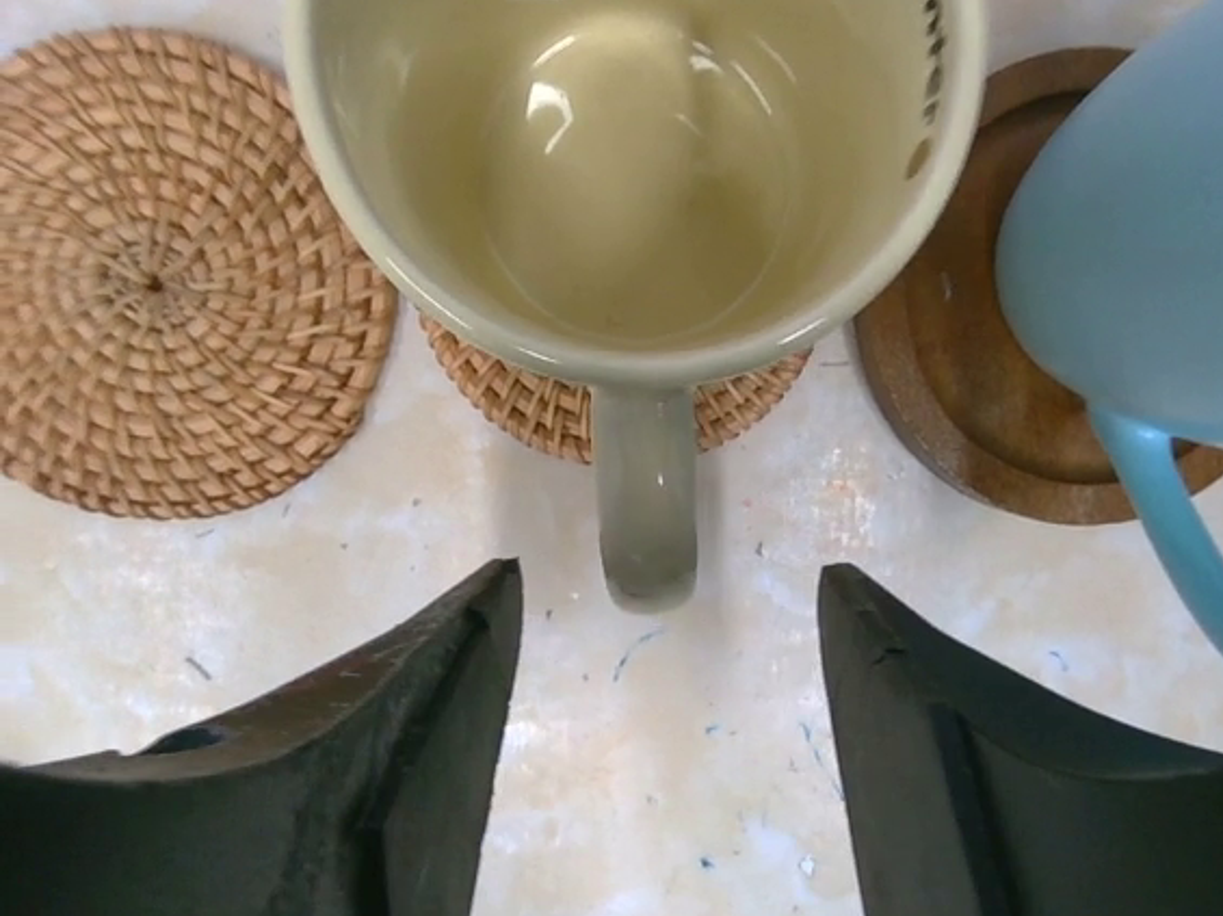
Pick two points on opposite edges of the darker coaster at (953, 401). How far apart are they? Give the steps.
Physical size ≈ 9.8 cm
Edge pixels: (989, 78), (995, 507)
Apparent size = √((995 − 989)² + (507 − 78)²) = 429 px
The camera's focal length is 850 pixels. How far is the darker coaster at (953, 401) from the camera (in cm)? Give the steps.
Depth = focal length × physical size / apparent size = 850 × 9.8 / 429 = 19.4 cm
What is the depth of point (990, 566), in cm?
21.2
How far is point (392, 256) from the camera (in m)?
0.095
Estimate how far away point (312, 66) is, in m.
0.092
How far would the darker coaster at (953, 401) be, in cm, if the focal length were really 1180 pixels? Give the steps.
Depth = focal length × physical size / apparent size = 1180 × 9.8 / 429 = 27.0 cm
